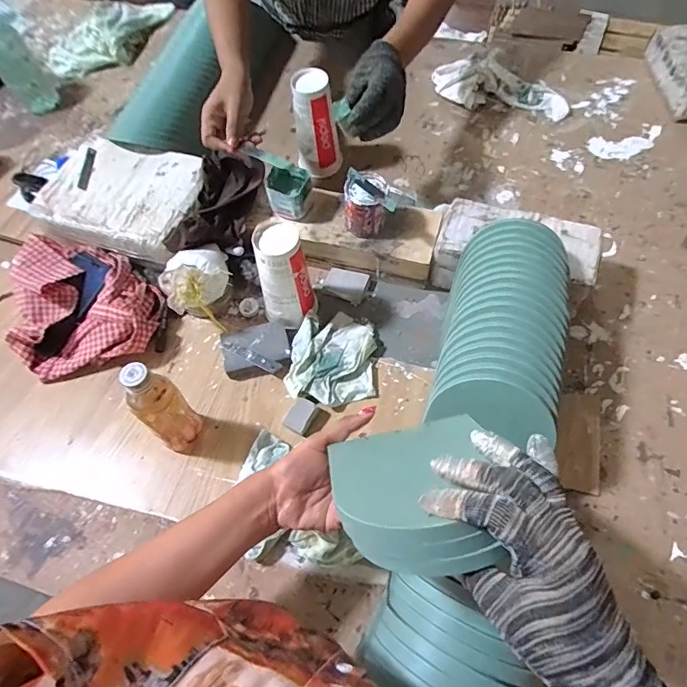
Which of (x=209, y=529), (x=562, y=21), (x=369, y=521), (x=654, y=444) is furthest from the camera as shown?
(x=562, y=21)

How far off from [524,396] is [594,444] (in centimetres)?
19.6

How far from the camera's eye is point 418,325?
0.727 metres

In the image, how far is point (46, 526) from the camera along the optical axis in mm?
585

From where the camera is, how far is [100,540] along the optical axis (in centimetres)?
57.7

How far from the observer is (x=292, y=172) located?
28.62 inches

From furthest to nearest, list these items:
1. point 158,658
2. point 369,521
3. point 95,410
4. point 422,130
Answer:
point 422,130 > point 95,410 > point 369,521 > point 158,658

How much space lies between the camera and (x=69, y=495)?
0.610 meters

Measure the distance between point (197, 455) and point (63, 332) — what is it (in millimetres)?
296

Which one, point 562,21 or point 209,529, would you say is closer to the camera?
point 209,529

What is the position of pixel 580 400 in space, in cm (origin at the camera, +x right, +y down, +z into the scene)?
(34.0, 8.2, 65.0)

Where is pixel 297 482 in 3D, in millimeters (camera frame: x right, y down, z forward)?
(-44, 135, 441)

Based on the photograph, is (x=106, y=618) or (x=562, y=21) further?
(x=562, y=21)

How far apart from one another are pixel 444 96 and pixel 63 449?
96.4cm

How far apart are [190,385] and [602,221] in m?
0.753

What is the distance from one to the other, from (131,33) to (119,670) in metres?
1.243

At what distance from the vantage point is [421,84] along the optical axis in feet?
3.190

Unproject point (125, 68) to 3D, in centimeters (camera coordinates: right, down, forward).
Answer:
(-49.6, -62.5, 103.0)

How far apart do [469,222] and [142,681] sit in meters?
0.653

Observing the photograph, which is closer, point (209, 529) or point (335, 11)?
point (209, 529)

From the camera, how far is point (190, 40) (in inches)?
34.64

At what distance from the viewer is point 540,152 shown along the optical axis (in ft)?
2.883

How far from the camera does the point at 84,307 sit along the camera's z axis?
730 millimetres
